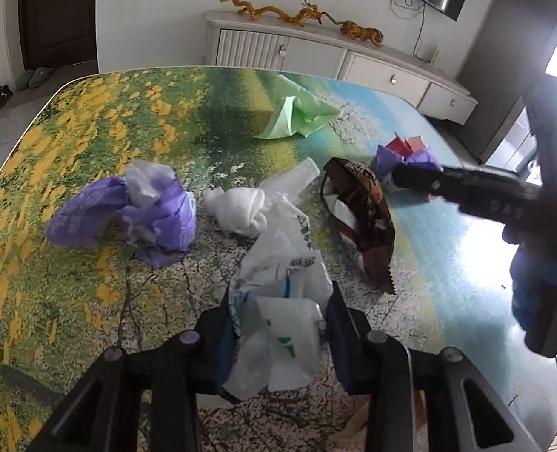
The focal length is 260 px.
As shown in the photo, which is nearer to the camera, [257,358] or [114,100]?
[257,358]

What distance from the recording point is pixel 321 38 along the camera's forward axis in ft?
3.00

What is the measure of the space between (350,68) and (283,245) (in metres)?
1.28

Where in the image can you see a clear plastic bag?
(283, 303)

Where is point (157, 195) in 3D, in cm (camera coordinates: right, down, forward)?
(-5.5, -1.4, 11.0)

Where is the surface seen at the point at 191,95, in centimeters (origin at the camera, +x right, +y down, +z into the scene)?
(-10.0, -14.8, 26.0)

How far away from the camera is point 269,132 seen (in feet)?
0.68

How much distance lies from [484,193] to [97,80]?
1.450 feet

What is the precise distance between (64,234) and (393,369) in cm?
16.6

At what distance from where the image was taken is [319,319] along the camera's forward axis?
9.7cm

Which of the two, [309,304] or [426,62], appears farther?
[426,62]

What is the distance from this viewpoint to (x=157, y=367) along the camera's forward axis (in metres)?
0.06

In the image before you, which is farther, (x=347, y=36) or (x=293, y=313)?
(x=347, y=36)

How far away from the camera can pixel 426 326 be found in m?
0.15

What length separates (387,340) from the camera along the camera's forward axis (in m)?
0.07

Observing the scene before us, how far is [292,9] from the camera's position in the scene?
0.96 meters

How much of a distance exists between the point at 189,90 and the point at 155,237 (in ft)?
0.73

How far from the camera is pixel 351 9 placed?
1010 millimetres
